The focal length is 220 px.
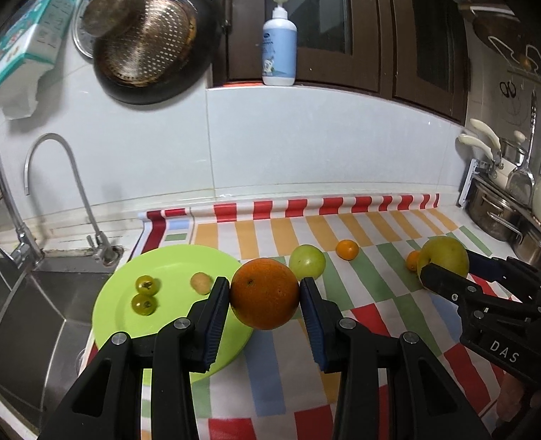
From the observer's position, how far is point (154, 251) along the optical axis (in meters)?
0.307

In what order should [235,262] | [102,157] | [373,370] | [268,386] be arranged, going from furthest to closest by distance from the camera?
[102,157], [235,262], [268,386], [373,370]

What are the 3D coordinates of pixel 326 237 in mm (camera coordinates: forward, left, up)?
(379, -99, -31)

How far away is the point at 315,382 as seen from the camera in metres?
0.171

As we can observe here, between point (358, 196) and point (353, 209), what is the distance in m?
0.031

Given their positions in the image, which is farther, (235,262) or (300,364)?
(235,262)

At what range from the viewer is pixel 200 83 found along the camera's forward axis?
0.966ft

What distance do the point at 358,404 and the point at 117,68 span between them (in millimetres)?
419

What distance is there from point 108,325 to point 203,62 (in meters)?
0.392

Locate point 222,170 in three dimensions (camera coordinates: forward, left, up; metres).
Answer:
(0.386, 0.088, 0.091)

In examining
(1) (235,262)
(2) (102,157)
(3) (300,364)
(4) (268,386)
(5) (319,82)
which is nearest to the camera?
(4) (268,386)

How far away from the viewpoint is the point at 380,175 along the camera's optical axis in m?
0.442

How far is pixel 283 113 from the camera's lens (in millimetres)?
348

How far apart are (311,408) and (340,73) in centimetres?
55.2

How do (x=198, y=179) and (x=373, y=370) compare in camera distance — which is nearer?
(x=373, y=370)

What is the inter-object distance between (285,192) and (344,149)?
0.147 meters

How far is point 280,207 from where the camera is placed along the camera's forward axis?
420mm

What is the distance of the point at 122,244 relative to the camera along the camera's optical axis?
1.161 feet

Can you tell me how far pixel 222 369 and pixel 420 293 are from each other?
29.1 centimetres

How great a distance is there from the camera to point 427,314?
0.227 m

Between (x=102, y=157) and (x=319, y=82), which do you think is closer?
(x=102, y=157)

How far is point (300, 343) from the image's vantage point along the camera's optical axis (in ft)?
0.695

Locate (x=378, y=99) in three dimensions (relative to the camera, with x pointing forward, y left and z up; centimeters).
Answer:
(34.8, -21.6, 24.0)
